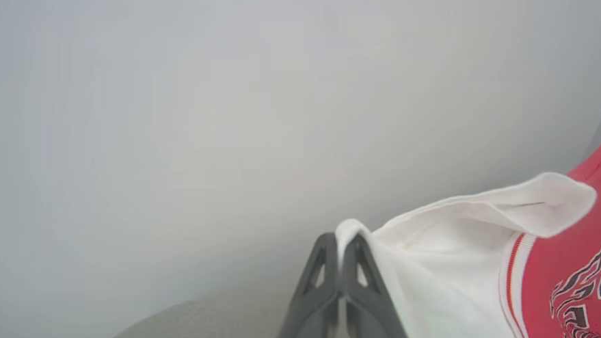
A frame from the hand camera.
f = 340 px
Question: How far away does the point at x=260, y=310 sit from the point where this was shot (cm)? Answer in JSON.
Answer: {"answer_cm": 41.0}

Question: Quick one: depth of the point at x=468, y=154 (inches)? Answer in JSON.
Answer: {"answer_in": 22.7}

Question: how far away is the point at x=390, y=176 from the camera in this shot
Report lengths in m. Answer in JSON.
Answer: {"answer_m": 0.578}

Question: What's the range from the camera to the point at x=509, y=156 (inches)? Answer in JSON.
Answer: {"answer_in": 23.6}

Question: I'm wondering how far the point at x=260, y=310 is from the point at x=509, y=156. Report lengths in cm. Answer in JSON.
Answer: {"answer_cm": 52.7}

